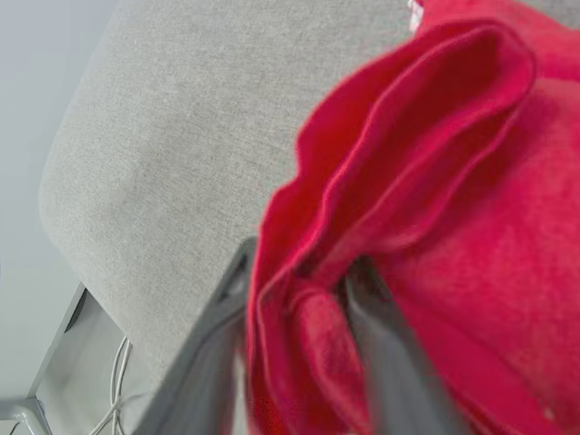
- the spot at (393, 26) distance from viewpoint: 18.6 cm.
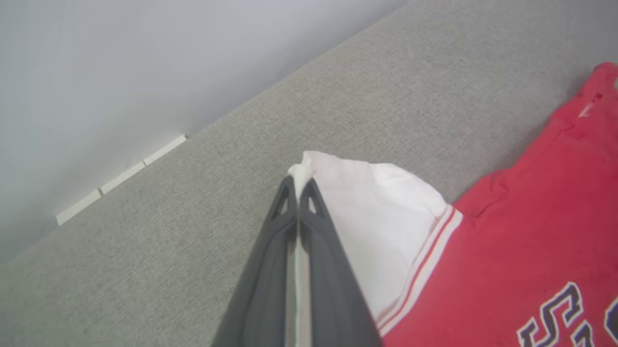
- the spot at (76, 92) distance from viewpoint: 27.2 cm.
